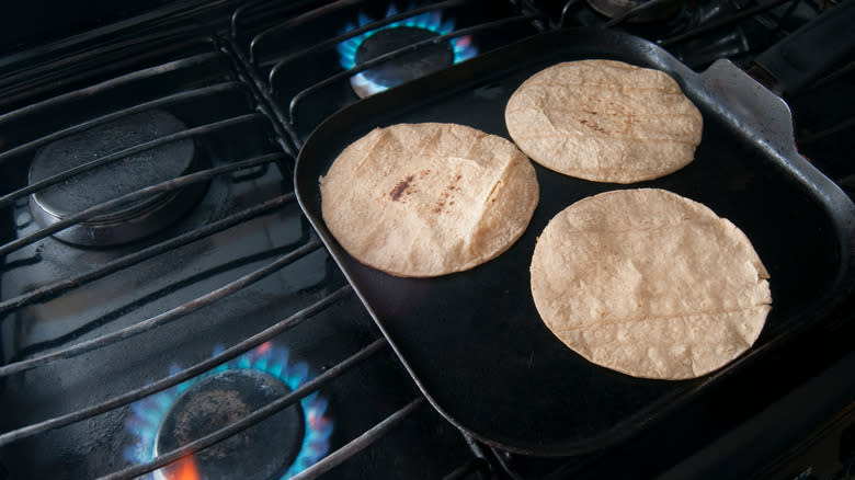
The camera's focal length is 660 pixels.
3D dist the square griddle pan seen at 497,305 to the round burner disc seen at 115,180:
0.237 m
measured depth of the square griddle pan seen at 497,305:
0.363 m
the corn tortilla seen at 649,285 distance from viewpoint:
0.364 m
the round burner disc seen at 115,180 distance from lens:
0.394 m
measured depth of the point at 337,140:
0.424 m
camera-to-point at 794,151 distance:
0.401 m
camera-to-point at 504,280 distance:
0.372 m
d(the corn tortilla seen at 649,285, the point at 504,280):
0.079 m
